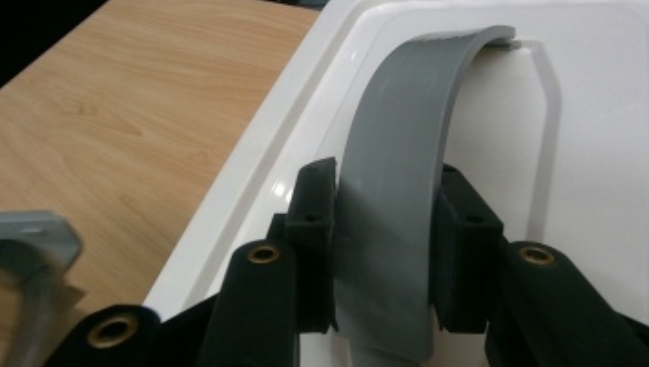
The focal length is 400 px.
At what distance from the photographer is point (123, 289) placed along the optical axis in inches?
10.76

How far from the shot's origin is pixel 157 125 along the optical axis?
355 mm

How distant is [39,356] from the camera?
0.117 meters

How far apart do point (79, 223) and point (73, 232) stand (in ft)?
0.567

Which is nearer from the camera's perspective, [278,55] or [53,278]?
[53,278]

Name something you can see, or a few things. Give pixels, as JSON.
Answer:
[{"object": "grey strip", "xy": [387, 258]}, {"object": "grey arched handle", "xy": [412, 167]}]

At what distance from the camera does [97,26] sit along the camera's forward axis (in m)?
0.480

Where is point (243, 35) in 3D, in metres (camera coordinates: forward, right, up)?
(0.399, -0.082, 0.149)

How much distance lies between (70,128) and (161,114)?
0.098 metres

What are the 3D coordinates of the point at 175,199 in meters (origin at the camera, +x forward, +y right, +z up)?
(0.304, -0.112, -0.012)

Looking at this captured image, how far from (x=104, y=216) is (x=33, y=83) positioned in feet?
0.800

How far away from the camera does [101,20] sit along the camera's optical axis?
486 mm

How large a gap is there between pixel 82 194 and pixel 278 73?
192mm

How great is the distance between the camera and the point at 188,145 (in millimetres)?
333

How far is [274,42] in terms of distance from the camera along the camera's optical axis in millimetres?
381

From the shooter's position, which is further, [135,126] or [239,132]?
[135,126]

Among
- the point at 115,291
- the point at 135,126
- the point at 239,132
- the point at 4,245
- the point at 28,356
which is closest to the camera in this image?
the point at 28,356

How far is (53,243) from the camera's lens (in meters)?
0.154
